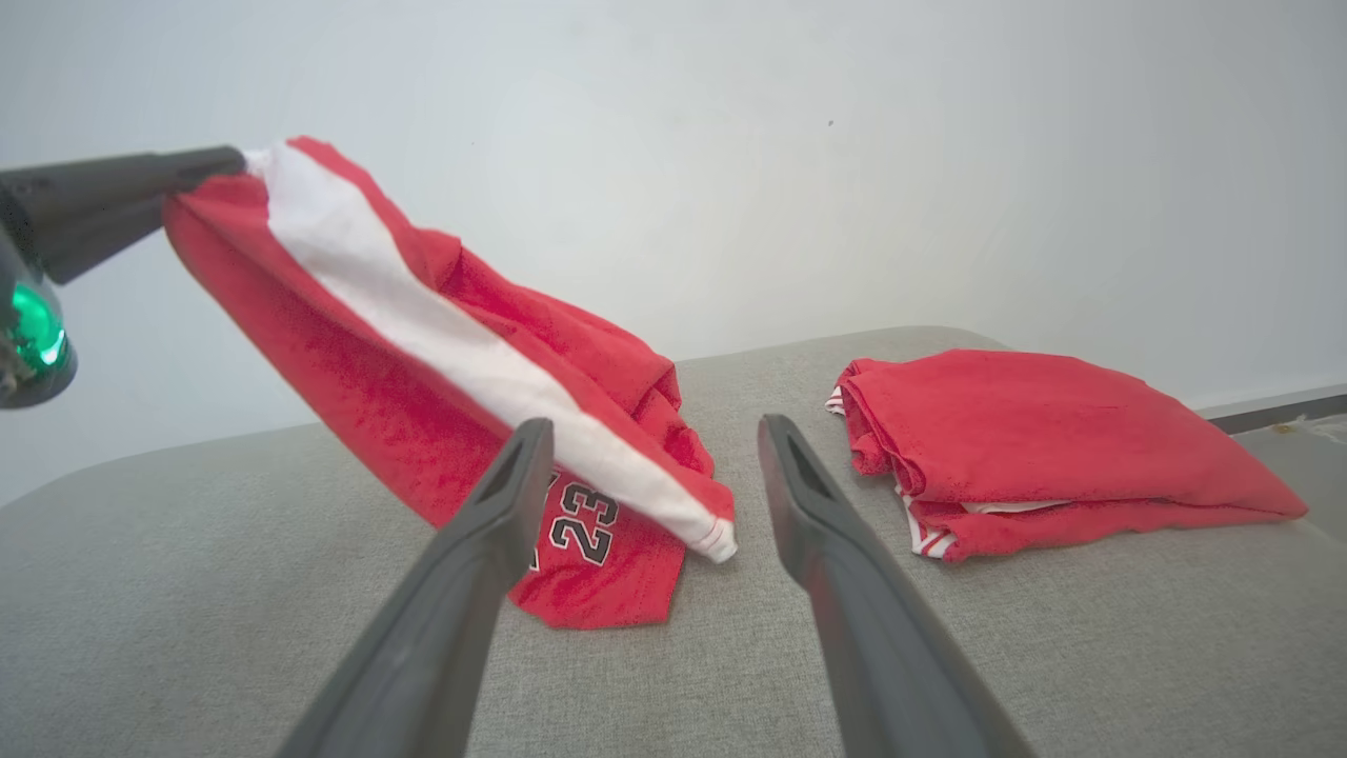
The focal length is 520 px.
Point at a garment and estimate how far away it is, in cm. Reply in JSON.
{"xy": [427, 354], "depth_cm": 19.3}
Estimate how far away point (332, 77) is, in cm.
53.7
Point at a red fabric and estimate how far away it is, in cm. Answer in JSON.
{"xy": [998, 427], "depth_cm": 28.8}
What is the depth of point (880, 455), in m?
0.291
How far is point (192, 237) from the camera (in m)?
0.194
